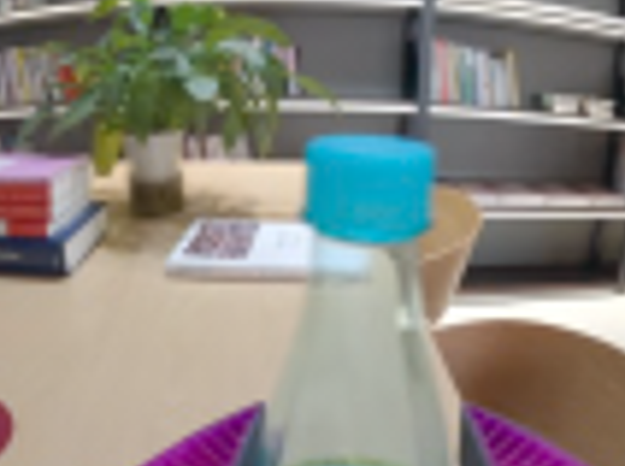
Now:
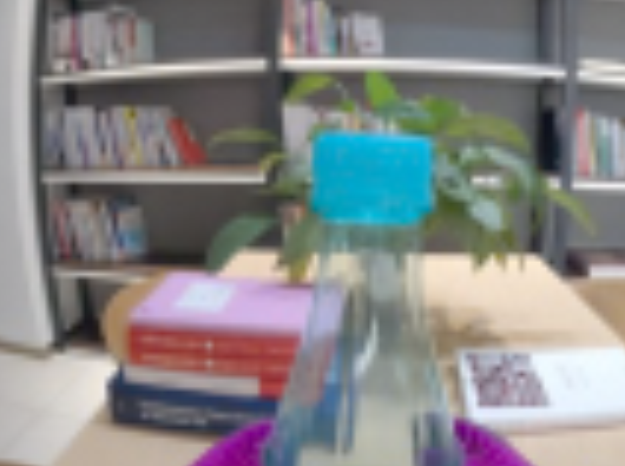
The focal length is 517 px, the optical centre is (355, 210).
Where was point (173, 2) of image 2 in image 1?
out of view
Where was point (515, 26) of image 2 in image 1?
out of view
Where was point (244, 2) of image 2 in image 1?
out of view
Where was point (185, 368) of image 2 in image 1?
out of view
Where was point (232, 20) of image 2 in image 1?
out of view
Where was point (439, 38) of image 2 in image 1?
out of view
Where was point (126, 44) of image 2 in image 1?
out of view
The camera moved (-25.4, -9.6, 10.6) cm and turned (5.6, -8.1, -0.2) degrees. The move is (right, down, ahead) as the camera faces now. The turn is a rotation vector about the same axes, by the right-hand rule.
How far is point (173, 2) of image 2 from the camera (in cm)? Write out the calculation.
In image 1: out of view, so can't triangulate
Depth ≈ 201.9 cm
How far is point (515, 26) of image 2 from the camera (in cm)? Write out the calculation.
In image 1: out of view, so can't triangulate
Depth ≈ 200.0 cm
